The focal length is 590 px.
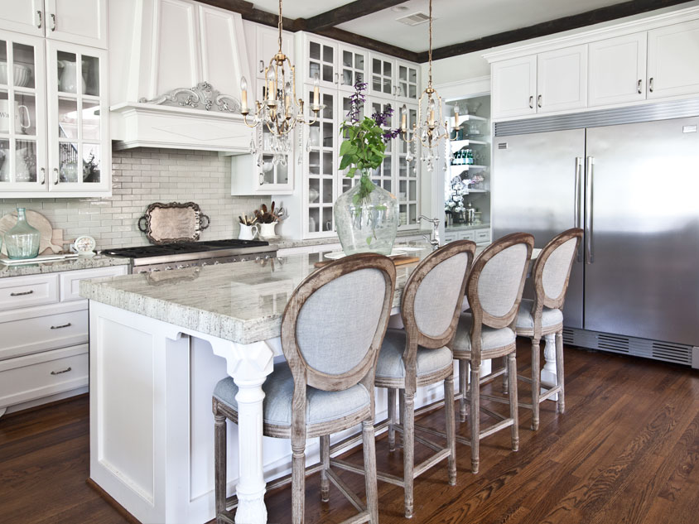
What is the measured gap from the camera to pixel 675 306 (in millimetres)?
4146

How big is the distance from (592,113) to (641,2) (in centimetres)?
97

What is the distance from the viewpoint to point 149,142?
3.90 metres

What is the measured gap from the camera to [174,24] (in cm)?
415

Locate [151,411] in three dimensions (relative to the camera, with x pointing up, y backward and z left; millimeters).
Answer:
(-532, -2105, 700)

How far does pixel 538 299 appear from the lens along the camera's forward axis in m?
3.04

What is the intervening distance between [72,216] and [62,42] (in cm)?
112

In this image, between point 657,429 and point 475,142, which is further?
point 475,142

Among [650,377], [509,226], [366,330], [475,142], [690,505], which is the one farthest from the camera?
[475,142]

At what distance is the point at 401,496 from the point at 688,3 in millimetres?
4244

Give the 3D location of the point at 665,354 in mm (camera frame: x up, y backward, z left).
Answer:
(-676, -4221, -2304)

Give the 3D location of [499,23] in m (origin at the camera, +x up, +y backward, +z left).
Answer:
(2.10, -5.14, -1.33)

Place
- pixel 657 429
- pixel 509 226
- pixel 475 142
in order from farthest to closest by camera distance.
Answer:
pixel 475 142
pixel 509 226
pixel 657 429

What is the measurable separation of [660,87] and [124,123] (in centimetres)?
372

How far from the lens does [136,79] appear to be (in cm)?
390

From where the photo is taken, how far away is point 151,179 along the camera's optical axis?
14.6 ft

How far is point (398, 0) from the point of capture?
169 inches

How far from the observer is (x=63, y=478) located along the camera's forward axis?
258 centimetres

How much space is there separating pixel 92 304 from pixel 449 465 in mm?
1639

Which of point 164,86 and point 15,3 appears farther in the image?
point 164,86

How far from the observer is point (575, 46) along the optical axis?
4507mm

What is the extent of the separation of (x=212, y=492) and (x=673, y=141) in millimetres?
3780
